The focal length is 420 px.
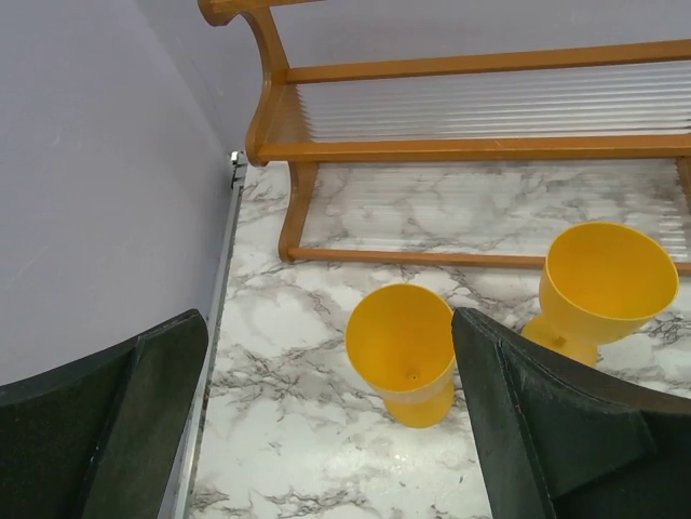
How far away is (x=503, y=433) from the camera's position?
4.07 inches

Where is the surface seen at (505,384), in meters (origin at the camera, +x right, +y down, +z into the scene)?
(0.038, 0.029, 0.102)

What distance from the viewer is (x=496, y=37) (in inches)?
20.95

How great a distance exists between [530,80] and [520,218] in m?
0.163

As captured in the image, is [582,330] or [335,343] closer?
[582,330]

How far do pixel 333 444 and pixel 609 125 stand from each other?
419mm

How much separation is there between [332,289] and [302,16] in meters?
0.340

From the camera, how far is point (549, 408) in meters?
0.081

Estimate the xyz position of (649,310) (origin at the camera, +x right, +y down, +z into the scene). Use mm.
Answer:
(213, 32, 298)

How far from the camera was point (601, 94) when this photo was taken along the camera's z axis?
0.416m

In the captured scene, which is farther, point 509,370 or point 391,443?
point 391,443

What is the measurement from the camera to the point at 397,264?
1.727 ft

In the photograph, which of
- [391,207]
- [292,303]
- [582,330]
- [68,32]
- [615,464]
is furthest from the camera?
[391,207]

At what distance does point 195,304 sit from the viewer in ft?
1.866

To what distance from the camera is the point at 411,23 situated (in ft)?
1.704

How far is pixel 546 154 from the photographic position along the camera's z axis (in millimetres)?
385

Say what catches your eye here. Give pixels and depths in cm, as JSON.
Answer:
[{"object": "yellow cup", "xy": [401, 350], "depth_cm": 38.6}]

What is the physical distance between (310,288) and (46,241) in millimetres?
279
